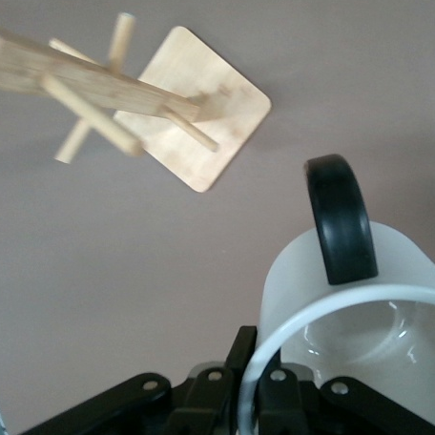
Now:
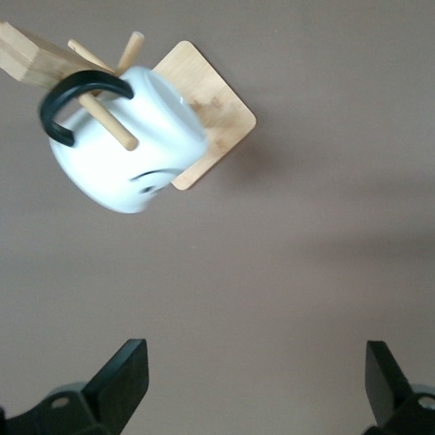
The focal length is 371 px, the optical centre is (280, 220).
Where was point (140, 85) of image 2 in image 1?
moved
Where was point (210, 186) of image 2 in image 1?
[231, 183]
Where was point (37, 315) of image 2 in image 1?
[73, 345]
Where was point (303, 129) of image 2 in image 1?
[324, 103]
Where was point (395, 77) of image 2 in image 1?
[421, 26]
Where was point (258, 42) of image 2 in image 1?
[259, 13]
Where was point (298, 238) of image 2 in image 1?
hidden
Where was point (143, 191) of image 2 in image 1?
moved
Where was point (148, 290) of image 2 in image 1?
[182, 304]
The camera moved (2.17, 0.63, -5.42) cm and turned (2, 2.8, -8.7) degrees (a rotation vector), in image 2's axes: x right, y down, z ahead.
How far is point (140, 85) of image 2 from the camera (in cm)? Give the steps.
Match in image 1: it moved, so can't triangulate
Depth ≈ 27.3 cm
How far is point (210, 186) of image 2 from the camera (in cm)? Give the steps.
Match in image 1: (231, 183)
Lens distortion: small
Corrected for the turn = (231, 183) rotated by (-2, -2.8, 8.7) degrees = (218, 187)
Disparity in x = 218 - 210 = 8 px, too small to triangulate
Depth ≈ 57.2 cm
